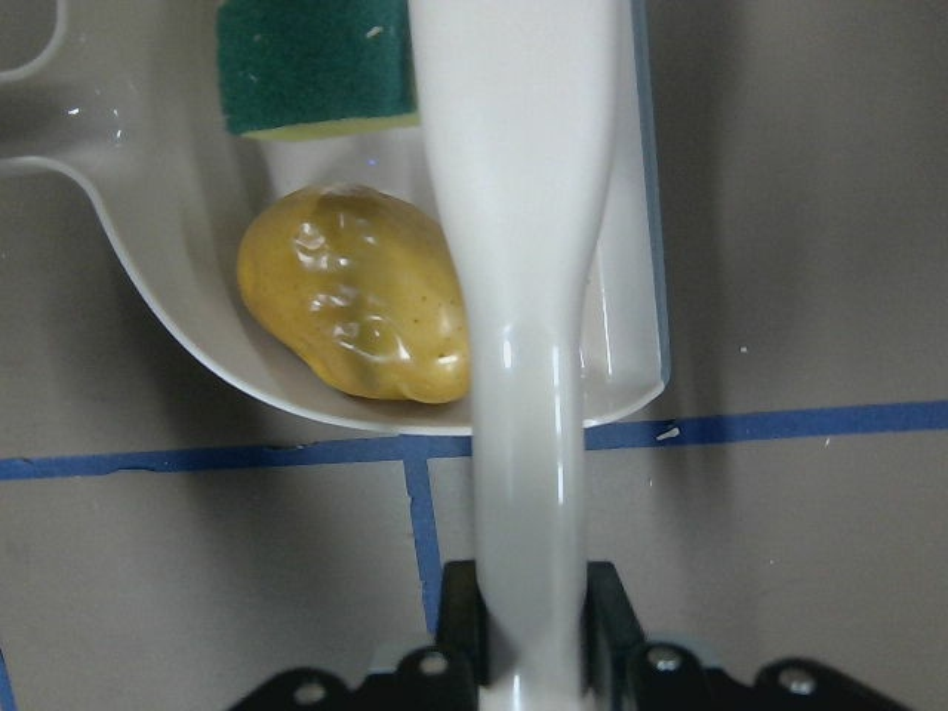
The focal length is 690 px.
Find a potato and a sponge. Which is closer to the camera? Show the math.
Potato: pixel (347, 274), depth ≈ 21.8 cm
Sponge: pixel (307, 67), depth ≈ 17.0 cm
Compare the depths: 17.0 < 21.8
Closer to the camera: sponge
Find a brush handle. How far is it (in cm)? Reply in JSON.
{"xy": [514, 74], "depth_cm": 12.7}
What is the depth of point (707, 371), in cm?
24.3
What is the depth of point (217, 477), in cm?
29.7
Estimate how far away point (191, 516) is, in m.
0.303
